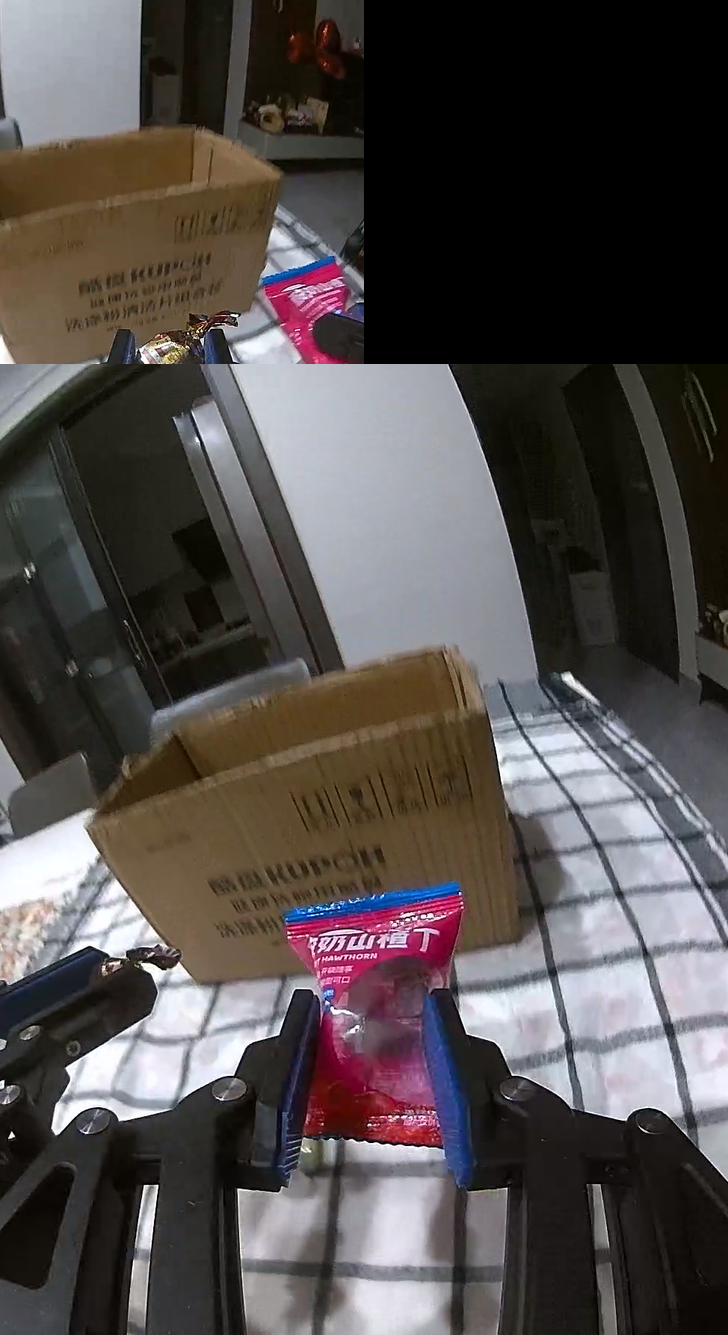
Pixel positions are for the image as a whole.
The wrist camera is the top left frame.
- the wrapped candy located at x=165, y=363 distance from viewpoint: 0.10 metres
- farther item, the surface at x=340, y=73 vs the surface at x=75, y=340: the surface at x=340, y=73
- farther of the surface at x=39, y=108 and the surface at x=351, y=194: the surface at x=351, y=194
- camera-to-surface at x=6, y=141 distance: 0.64 metres
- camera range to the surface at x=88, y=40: 1.26 metres
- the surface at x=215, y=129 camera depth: 3.12 metres
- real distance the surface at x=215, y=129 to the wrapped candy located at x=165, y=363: 3.09 metres
